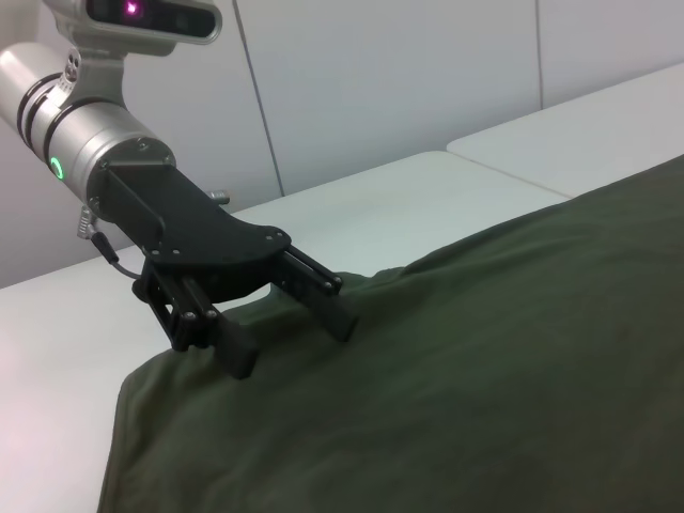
The camera is separated from the shirt @ column 481, row 374 by 42.6cm.
The real-world distance between the spot at column 100, row 360 and the shirt @ column 481, row 374 is approximately 30.9cm.
The spot at column 472, row 382 lies at roughly 42.0cm from the camera.
Measured from the camera, the spot at column 100, row 360 is 53.3cm away.
Along the optical axis, the spot at column 263, row 168 is offset behind the spot at column 486, row 229 by 24.1cm.
